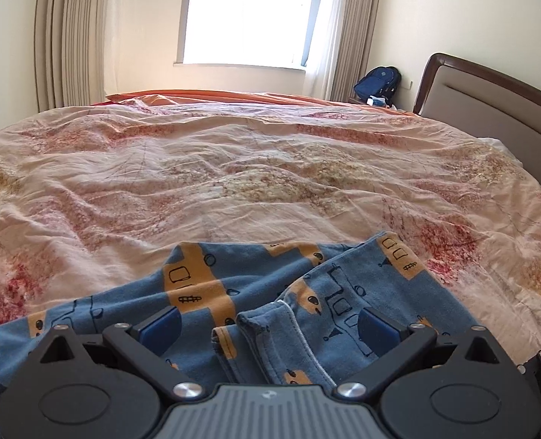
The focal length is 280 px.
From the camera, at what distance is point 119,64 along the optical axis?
196.0 cm

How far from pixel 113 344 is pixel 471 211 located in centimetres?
54.2

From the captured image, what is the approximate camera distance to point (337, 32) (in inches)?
88.66

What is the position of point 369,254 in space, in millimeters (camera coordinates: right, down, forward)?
(91, 31, 245)

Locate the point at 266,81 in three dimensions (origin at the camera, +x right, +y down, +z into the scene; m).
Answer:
(-0.037, -1.390, 2.563)

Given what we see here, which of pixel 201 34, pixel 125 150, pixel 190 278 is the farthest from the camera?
pixel 201 34

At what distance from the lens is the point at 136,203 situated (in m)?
0.29

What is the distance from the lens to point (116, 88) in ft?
6.69

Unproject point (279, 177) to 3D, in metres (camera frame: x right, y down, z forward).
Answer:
(0.011, -0.053, 0.356)

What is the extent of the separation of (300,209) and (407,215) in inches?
5.90

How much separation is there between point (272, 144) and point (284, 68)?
8.273 ft

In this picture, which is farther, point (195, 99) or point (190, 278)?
point (195, 99)

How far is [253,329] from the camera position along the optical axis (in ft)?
0.51

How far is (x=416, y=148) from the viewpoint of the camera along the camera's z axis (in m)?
0.59

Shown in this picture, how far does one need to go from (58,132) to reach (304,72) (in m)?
2.75

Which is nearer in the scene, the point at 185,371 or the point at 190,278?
the point at 185,371

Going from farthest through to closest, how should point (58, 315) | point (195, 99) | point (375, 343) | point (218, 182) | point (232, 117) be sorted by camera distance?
point (195, 99) > point (232, 117) > point (218, 182) > point (58, 315) > point (375, 343)

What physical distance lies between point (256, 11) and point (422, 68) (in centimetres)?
195.3

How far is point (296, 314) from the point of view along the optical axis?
0.18 m

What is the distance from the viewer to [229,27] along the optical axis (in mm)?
2603

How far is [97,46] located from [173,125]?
215.1cm

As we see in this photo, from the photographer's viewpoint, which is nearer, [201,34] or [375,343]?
[375,343]

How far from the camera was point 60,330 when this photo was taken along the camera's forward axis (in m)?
0.07
